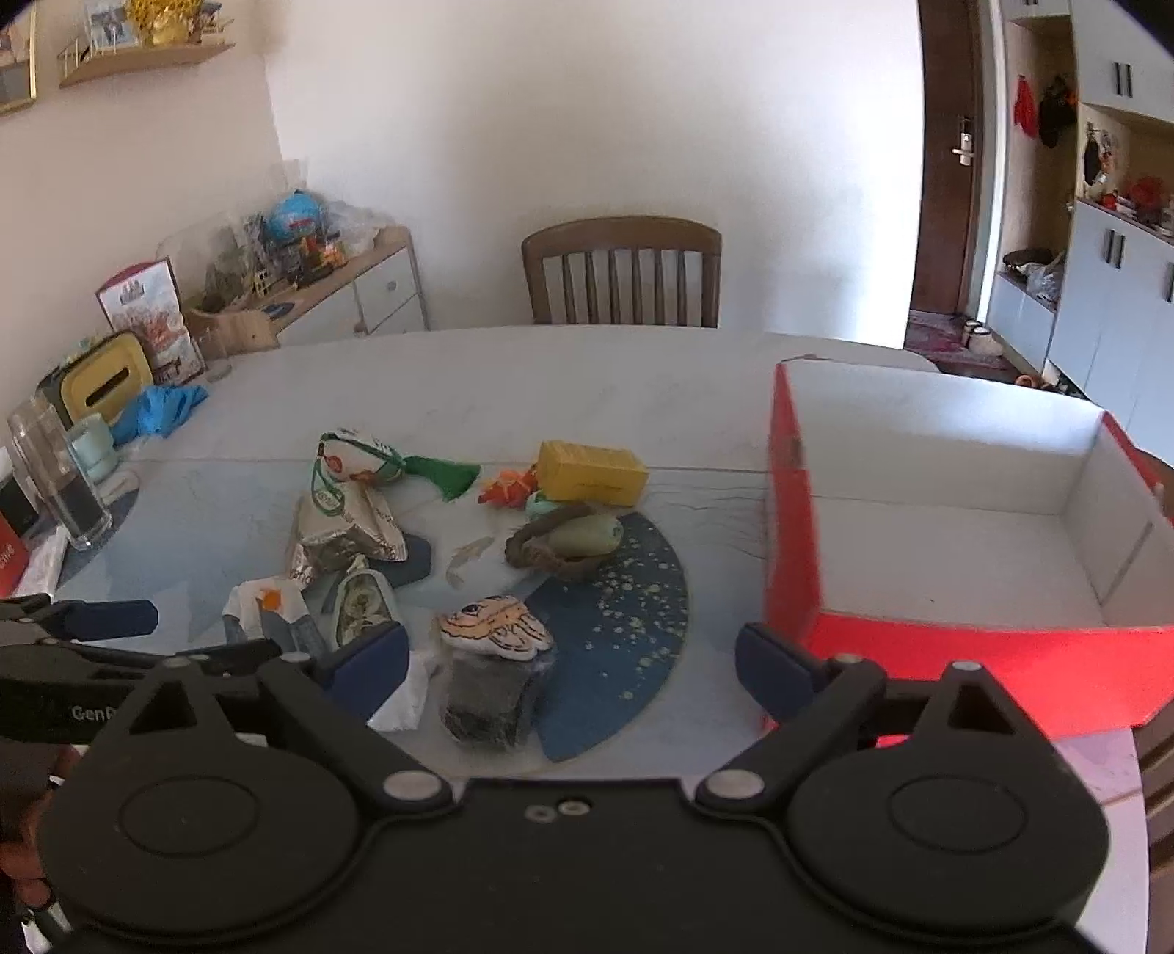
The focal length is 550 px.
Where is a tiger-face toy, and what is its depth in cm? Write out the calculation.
Location: (494, 624)
Edge pixels: (441, 617), (550, 634)
Size in pixels = √((550 - 441)² + (634 - 617)²) = 110 px
Actual size ≈ 6.2 cm
Depth = focal length × actual size / size in pixels = 550 × 6.2 / 110 = 31.0 cm
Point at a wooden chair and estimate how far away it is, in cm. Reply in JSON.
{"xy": [624, 232], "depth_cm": 111.6}
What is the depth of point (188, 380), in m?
0.744
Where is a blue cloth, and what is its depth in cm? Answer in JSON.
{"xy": [158, 412], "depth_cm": 60.9}
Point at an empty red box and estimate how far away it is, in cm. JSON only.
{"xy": [945, 544], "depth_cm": 32.5}
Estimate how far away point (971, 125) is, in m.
1.765
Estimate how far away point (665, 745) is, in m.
0.253
